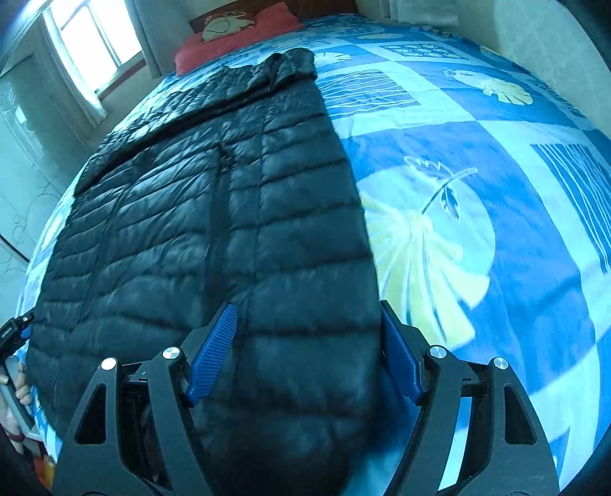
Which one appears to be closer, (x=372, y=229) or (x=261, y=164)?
(x=372, y=229)

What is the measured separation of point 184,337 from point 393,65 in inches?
16.56

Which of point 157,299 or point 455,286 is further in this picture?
point 157,299

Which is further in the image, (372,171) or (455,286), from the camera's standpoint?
(372,171)

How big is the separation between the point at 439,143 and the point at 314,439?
20.6 centimetres

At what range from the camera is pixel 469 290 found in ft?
0.310

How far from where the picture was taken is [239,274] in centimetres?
12.5

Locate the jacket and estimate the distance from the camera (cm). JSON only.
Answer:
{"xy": [214, 214], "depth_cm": 15.5}

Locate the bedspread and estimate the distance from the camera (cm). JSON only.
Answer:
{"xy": [497, 229], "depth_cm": 10.5}

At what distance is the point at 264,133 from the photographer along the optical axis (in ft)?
0.635

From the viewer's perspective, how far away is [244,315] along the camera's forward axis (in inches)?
4.38

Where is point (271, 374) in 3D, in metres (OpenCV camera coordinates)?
(-0.015, 0.056, 0.091)

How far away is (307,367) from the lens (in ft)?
0.295

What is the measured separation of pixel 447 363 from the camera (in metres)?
0.061

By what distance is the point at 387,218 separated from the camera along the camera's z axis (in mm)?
129

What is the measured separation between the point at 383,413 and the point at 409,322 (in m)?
0.042

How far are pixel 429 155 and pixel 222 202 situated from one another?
0.506 ft

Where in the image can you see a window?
[96, 38]

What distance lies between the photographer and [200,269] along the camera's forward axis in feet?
0.438

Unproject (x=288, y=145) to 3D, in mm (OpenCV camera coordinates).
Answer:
(-14, -79, 173)
